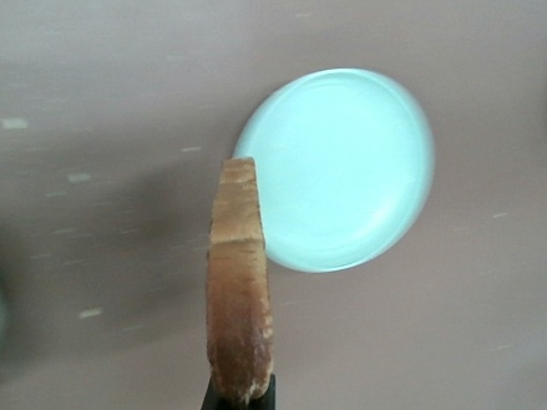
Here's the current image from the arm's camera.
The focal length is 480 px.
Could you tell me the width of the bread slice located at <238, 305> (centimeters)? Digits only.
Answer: 1.9
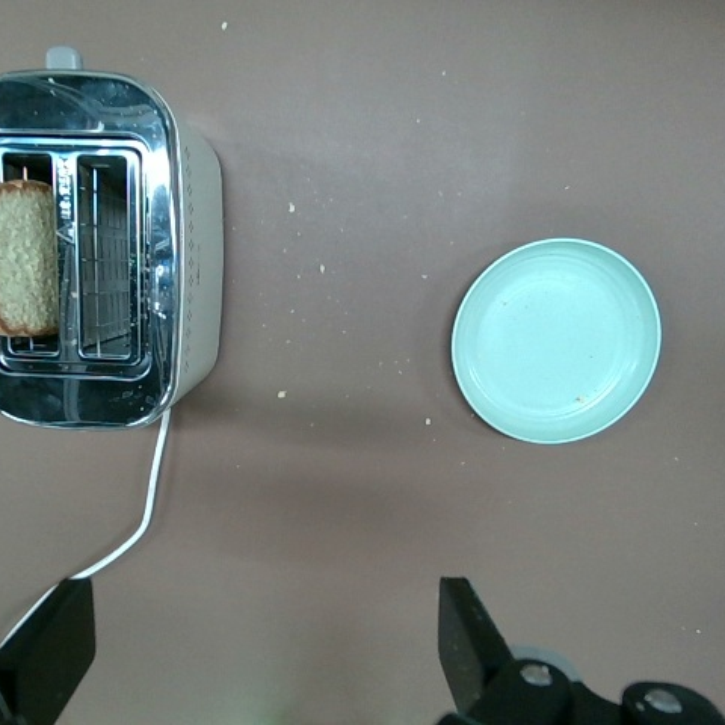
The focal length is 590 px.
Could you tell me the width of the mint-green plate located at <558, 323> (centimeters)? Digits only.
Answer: 19.7
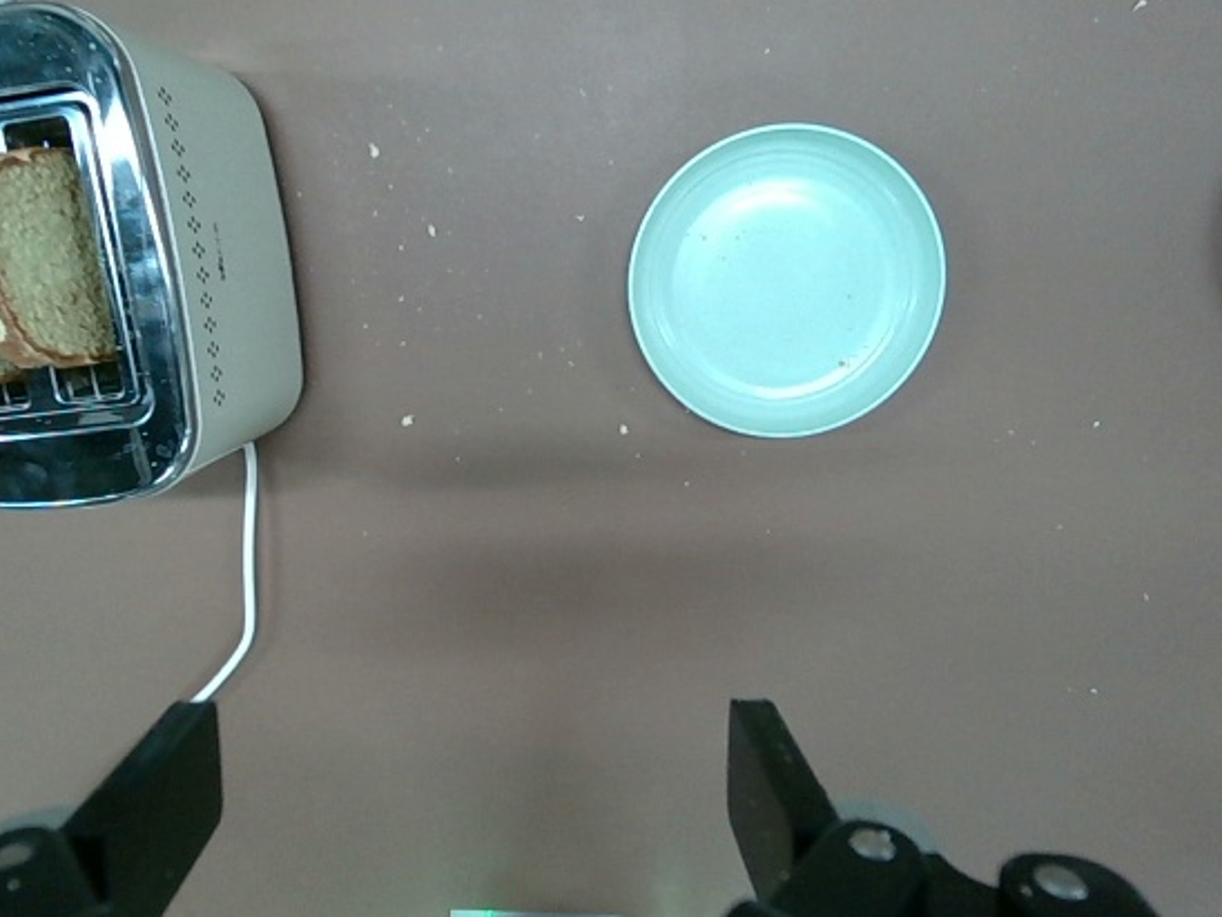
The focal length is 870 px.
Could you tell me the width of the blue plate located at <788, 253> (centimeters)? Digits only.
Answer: 19.8
